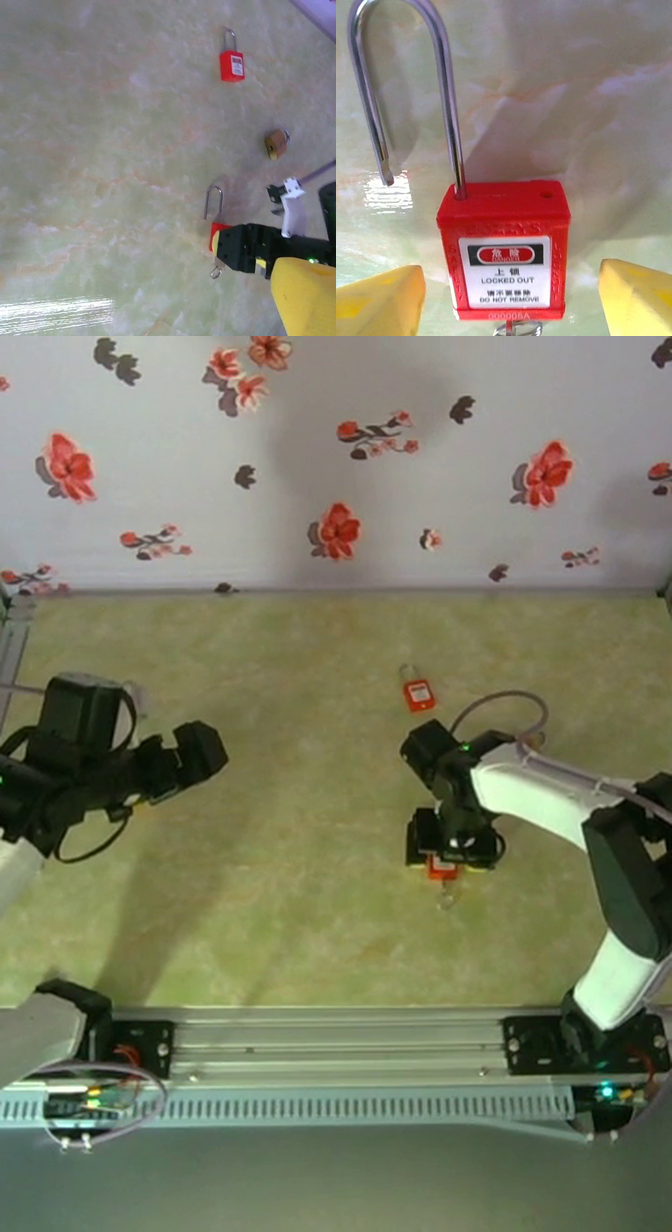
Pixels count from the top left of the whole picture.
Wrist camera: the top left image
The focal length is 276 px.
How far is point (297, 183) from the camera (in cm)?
36.4
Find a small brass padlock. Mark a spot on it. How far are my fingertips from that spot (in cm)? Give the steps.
Where the fingertips would meet: at (133, 253), depth ≈ 9.5 cm
Small brass padlock: at (276, 143), depth ≈ 51.6 cm
Ahead = object depth − fingertip depth = 51.6 − 9.5 = 42.1 cm
Right of the fingertips ≈ 27.3 cm
Down from the fingertips ≈ -7.5 cm
Total distance = √(ahead² + right² + down²) = √(42.1² + 27.3² + (-7.5)²) = 50.7 cm
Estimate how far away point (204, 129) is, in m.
0.440
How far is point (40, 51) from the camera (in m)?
0.305
